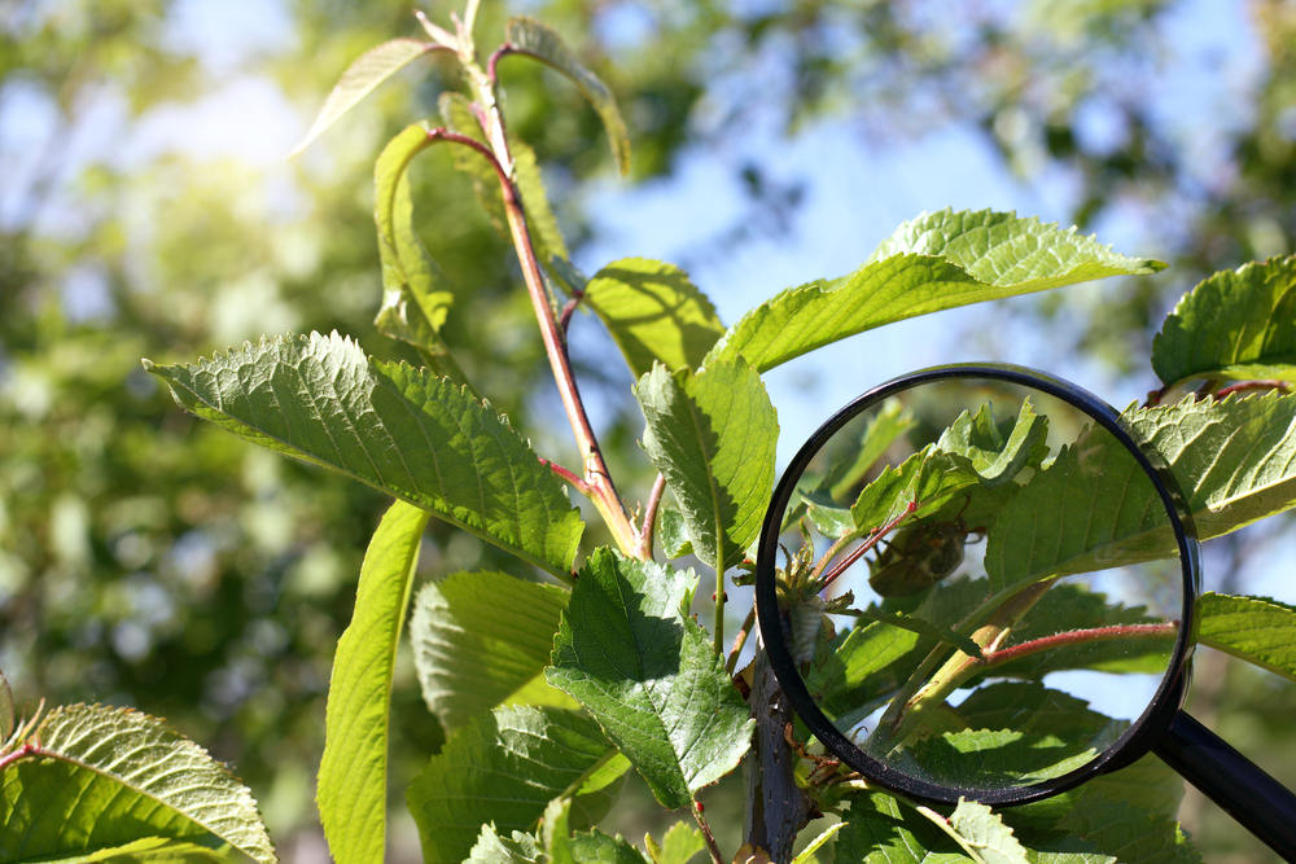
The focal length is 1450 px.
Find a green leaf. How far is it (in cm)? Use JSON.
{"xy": [924, 280], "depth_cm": 25.6}
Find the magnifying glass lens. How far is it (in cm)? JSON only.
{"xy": [977, 584], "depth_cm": 25.3}
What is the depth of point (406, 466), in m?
0.247
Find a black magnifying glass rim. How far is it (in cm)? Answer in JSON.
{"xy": [1012, 794], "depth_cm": 23.4}
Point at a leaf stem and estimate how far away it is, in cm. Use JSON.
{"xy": [548, 319], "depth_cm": 30.7}
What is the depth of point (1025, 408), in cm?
24.1
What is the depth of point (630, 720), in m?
0.235
